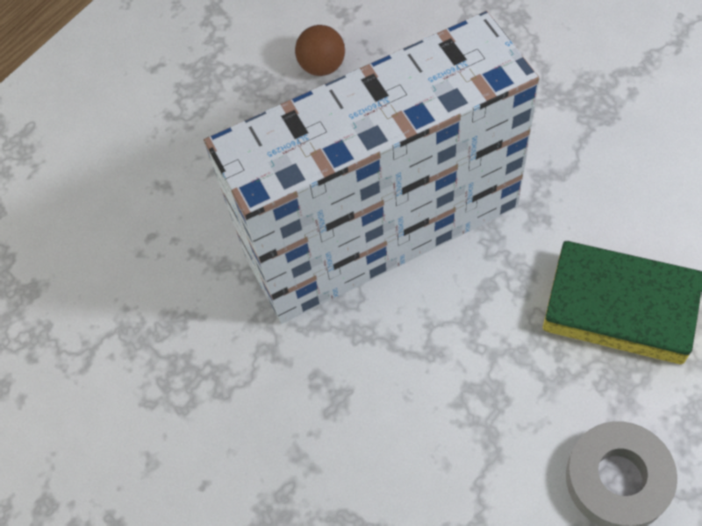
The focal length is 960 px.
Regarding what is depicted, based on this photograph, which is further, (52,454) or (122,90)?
(122,90)

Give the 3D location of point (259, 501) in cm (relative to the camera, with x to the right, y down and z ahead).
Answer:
(-6.3, 16.5, 65.7)

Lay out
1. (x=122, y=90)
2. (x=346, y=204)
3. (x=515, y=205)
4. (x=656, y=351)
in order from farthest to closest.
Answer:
(x=122, y=90), (x=515, y=205), (x=656, y=351), (x=346, y=204)

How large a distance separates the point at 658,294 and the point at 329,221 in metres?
0.245

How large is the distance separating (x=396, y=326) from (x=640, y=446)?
0.626 ft

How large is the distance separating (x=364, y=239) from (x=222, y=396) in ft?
0.509

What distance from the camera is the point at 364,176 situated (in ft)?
1.976

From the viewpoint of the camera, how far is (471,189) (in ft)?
2.255

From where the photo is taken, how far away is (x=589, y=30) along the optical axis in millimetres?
826

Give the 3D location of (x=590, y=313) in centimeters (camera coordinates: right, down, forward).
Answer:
(17.0, 3.6, 67.8)

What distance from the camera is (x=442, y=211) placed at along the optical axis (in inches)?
27.30

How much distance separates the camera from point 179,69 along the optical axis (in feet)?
2.747

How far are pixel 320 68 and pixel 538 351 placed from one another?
11.67 inches

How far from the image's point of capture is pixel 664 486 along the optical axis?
624 millimetres

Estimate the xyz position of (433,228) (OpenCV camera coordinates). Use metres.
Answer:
(0.062, -0.026, 0.709)

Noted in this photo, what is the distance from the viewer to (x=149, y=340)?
0.719 meters

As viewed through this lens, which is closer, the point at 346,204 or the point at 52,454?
the point at 346,204

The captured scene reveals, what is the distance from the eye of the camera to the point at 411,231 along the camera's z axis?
69.5 centimetres

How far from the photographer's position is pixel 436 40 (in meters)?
0.625

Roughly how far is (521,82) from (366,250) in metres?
0.164

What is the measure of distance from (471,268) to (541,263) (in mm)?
53

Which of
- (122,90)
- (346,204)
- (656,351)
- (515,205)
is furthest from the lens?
(122,90)
